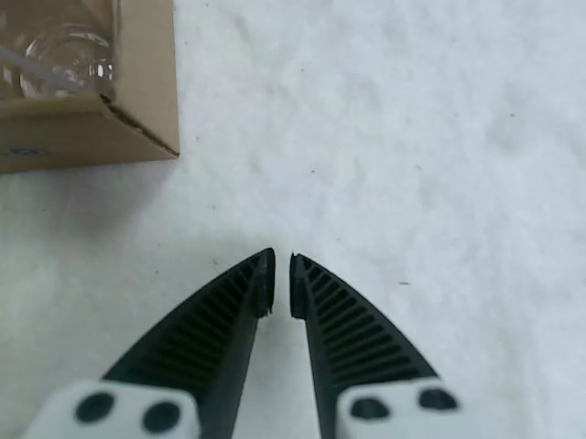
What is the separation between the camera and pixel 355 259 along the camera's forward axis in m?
0.172

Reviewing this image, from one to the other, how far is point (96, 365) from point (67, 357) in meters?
0.013

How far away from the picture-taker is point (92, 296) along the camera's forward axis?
168 mm

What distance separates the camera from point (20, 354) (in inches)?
6.56

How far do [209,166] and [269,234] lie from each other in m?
0.039

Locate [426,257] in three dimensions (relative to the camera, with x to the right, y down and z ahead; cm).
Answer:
(5.3, 1.6, 17.2)

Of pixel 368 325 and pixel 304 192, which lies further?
pixel 304 192

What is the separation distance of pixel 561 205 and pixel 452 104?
61 mm

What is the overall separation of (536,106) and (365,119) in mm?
72

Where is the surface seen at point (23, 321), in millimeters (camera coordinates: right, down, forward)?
(-112, 41, 168)

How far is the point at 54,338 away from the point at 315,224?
0.115 metres

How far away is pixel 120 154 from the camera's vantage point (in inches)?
6.19

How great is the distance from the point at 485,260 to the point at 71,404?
15.3cm

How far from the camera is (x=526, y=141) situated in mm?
175

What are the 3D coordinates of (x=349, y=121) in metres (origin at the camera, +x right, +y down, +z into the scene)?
(0.022, -0.043, 0.179)

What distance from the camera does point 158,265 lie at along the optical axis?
169 millimetres

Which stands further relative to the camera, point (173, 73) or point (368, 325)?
point (173, 73)

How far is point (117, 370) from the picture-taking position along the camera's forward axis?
87 mm

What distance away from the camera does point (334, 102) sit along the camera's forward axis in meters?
0.180

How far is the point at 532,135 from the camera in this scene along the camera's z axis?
175mm

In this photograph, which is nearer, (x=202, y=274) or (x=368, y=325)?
(x=368, y=325)
